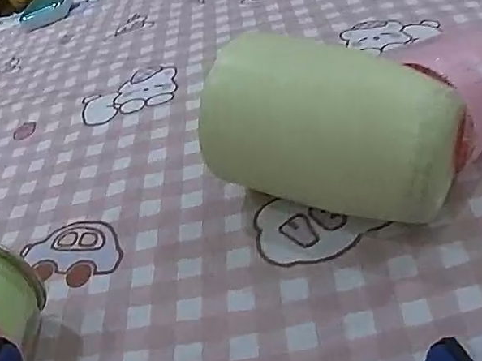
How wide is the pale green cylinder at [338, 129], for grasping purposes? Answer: approx. 7.1 cm
